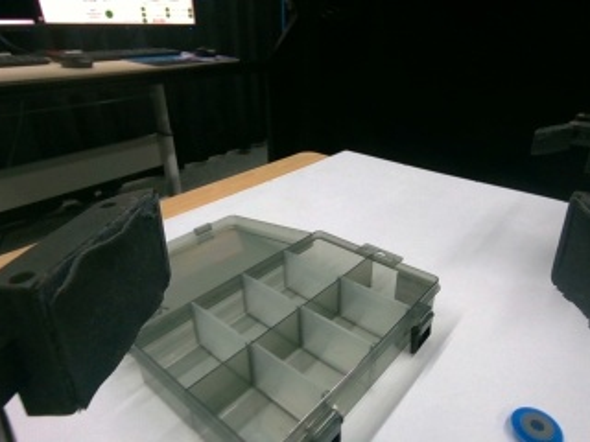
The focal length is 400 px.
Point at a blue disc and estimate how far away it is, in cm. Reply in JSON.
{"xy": [528, 422], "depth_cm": 24.6}
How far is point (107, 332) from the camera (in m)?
0.070
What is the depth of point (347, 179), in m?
0.641
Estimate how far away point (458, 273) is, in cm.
40.4
